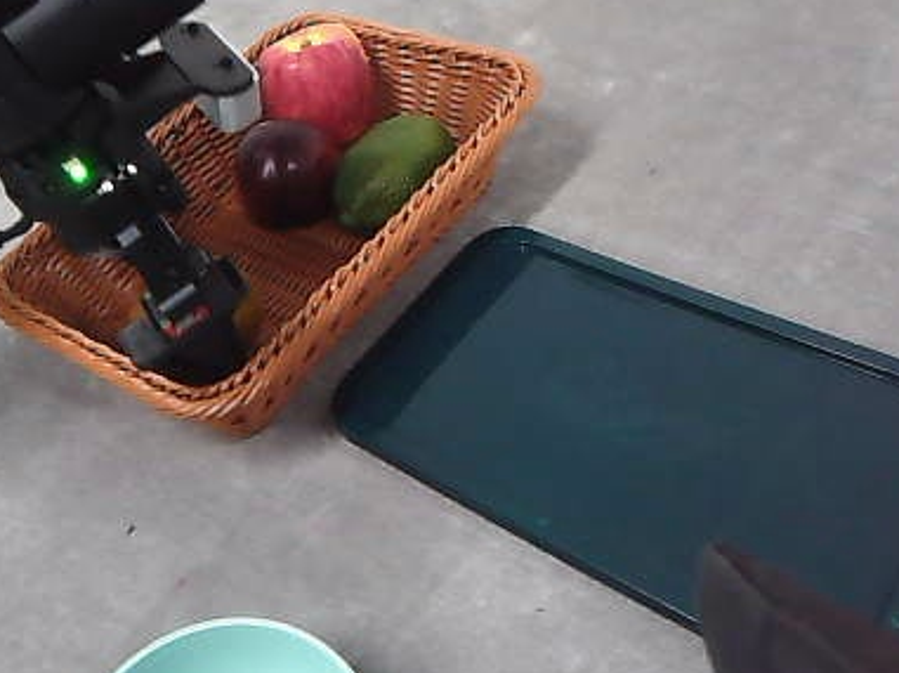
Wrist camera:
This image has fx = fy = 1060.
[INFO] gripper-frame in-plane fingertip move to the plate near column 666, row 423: 16.3 centimetres to the right, then 14.5 centimetres down
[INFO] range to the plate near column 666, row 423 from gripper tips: 39.7 centimetres
